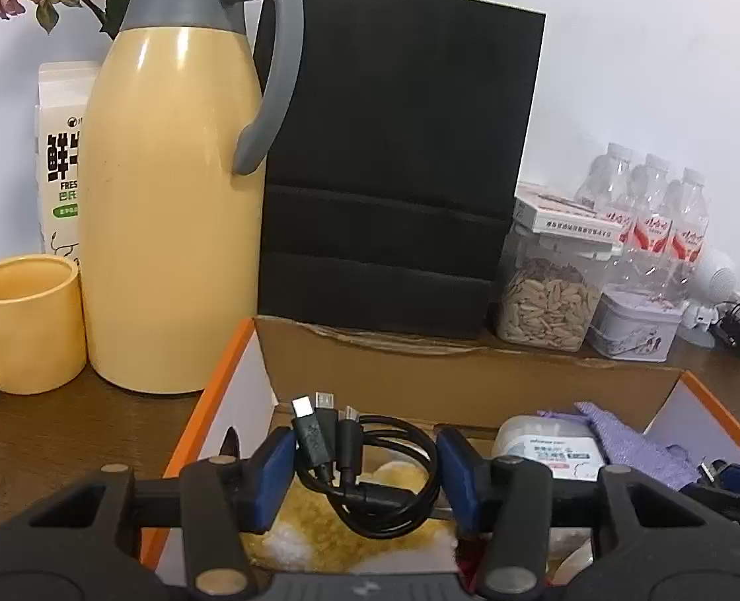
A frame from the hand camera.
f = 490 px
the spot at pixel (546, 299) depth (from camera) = 47.1 centimetres
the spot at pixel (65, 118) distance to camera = 32.6 centimetres
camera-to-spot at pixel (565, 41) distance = 49.2 centimetres
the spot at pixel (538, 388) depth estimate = 32.8 centimetres
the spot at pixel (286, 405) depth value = 33.2 centimetres
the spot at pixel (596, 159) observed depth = 55.0 centimetres
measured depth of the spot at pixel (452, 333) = 48.8 centimetres
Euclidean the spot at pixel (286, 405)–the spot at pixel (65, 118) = 29.2 centimetres
